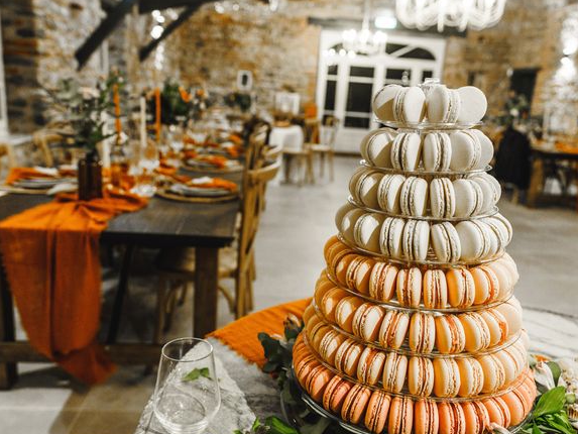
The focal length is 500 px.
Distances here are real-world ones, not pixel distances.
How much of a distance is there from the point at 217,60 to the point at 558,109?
21.2 feet

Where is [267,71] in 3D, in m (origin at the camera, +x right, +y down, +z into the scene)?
(-0.44, -3.00, 10.25)

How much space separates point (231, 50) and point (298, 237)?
22.7 ft

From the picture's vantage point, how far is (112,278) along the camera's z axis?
10.6 feet

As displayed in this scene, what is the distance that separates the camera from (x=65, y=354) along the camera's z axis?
1.90 meters

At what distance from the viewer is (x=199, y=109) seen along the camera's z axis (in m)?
3.94

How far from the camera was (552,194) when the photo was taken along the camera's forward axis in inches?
264

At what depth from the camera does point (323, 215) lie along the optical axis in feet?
17.0

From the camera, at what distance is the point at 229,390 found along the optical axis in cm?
91

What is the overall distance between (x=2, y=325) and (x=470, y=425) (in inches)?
72.2

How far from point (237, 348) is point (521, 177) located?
601 centimetres

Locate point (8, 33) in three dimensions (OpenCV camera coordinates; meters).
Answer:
(-2.35, -1.53, 4.16)

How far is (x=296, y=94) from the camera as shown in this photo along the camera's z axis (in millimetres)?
9839

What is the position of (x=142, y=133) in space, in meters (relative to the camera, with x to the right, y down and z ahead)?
(-0.69, -0.39, 2.34)

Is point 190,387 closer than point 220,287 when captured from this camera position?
Yes

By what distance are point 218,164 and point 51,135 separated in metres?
1.17

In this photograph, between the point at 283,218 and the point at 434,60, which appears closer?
the point at 283,218

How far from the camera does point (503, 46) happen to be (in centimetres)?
1017

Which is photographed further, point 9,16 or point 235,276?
point 9,16

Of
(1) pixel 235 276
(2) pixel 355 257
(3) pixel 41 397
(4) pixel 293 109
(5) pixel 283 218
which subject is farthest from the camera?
(4) pixel 293 109

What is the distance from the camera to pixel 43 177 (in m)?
2.35

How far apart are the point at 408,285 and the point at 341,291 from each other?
12 centimetres

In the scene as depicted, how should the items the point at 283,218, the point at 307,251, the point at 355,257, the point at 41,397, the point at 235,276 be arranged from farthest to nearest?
1. the point at 283,218
2. the point at 307,251
3. the point at 235,276
4. the point at 41,397
5. the point at 355,257
